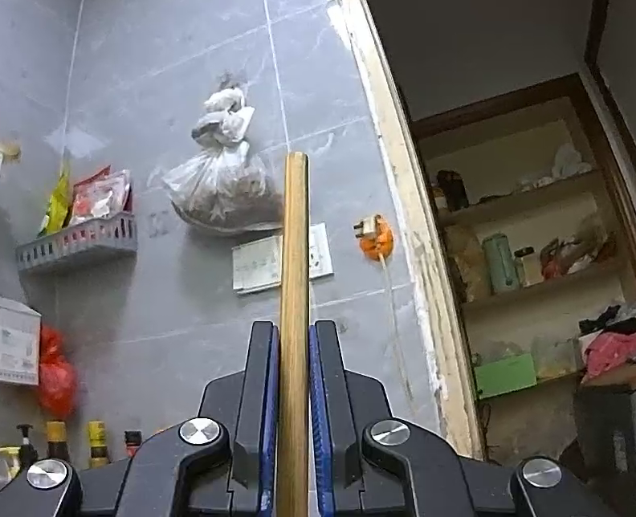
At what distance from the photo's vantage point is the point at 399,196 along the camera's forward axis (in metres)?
0.782

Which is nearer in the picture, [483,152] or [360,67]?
[360,67]

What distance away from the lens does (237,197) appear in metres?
0.774

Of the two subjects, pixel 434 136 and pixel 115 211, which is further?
pixel 434 136

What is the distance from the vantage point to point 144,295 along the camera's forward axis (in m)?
0.892

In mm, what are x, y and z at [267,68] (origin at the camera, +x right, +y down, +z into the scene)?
(-98, -372, 918)

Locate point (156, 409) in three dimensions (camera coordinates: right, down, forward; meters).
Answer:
(-0.286, 0.277, 0.832)

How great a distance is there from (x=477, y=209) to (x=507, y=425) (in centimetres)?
89.3

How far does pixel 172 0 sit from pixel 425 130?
135.6 centimetres

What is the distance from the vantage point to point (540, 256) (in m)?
1.913

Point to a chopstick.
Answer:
(292, 282)

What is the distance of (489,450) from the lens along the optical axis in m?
1.793

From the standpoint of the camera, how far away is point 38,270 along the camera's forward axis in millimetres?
908

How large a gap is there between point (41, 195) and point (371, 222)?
74.9 centimetres

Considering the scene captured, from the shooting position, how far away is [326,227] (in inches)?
31.68

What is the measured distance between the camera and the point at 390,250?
0.763 meters

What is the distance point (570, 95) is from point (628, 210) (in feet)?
1.886

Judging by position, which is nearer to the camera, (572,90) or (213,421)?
(213,421)
